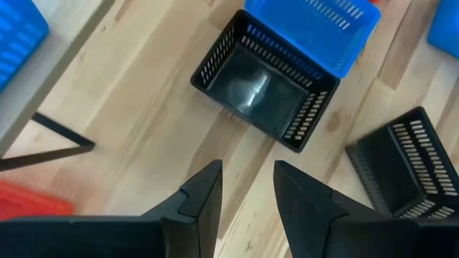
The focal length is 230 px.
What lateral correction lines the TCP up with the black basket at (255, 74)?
2.4cm right.
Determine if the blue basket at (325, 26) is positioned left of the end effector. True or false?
False.
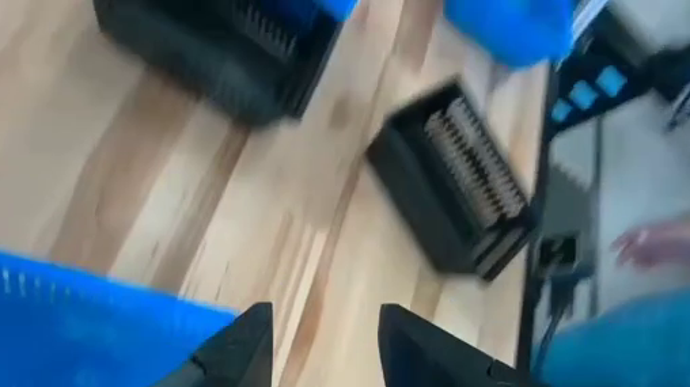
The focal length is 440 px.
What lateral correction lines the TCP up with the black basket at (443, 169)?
13.5cm right.
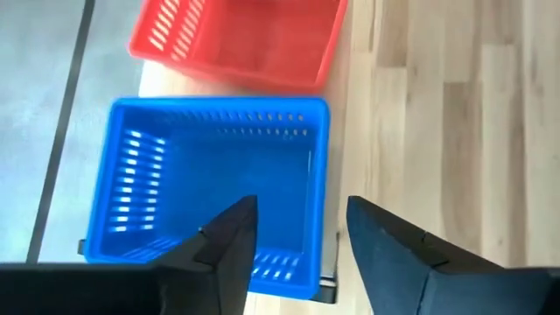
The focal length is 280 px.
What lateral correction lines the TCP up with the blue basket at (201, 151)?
8.1cm left.
